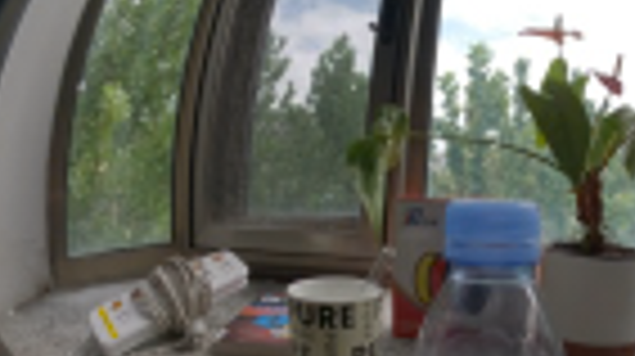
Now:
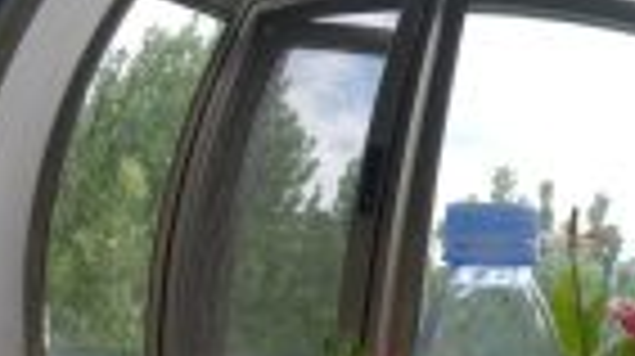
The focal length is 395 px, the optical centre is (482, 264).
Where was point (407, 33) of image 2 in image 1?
out of view
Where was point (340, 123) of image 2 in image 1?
out of view
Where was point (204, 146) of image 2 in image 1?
[225, 23]
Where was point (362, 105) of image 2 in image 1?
out of view
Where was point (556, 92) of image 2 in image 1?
out of view
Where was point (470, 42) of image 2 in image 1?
out of view
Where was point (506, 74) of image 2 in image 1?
out of view
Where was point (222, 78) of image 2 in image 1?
out of view
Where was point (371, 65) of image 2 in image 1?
out of view
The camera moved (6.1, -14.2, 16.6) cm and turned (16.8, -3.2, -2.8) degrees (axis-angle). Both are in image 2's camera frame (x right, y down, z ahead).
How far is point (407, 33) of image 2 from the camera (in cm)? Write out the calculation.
In image 1: out of view, so can't triangulate
Depth by eye ≈ 70.5 cm
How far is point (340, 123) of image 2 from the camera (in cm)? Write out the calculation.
In image 1: out of view, so can't triangulate
Depth by eye ≈ 77.3 cm
